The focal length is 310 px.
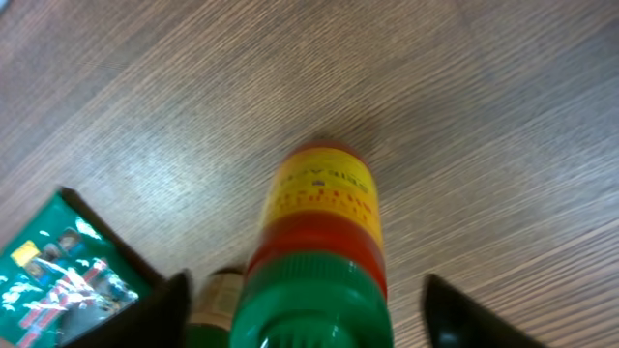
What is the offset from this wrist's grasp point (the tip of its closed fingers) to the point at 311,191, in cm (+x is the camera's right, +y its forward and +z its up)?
(0.2, 4.2, 2.7)

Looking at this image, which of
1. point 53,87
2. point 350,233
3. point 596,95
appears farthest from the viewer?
point 53,87

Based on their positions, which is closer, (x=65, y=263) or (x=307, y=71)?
(x=307, y=71)

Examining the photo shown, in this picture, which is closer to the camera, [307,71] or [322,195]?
[322,195]

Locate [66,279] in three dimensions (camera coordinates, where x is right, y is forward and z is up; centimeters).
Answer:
(-18.5, 23.9, -8.2)

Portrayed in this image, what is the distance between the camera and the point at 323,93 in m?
0.209

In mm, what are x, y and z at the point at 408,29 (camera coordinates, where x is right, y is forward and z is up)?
(64, 194, 89)

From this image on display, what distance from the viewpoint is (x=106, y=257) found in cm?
24.1

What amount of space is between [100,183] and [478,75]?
281 millimetres

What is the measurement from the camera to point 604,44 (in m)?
0.187

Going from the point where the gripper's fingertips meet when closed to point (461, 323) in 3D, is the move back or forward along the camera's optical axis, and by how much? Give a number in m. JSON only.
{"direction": "back", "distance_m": 0.025}

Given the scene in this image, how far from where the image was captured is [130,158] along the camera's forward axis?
233 mm

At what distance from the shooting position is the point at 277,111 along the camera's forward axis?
0.215 metres

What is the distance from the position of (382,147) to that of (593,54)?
0.446ft

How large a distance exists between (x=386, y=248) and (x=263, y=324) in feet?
0.527

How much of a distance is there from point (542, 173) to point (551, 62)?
0.071 metres

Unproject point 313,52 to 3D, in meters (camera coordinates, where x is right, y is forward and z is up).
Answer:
(0.005, 0.203, 0.078)

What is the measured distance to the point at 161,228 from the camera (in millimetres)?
246

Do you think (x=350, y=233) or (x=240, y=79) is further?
(x=240, y=79)

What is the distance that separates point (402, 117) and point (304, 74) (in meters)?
0.071

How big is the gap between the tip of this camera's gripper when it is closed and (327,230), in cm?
2.5

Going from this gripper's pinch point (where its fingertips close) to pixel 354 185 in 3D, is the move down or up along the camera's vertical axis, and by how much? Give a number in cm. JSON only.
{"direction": "up", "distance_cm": 2.9}

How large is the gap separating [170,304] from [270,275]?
3.0 cm

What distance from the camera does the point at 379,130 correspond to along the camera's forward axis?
0.695 ft

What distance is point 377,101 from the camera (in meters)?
0.207

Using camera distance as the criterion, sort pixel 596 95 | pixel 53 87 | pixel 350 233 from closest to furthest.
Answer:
pixel 350 233 → pixel 596 95 → pixel 53 87

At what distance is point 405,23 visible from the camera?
0.635ft
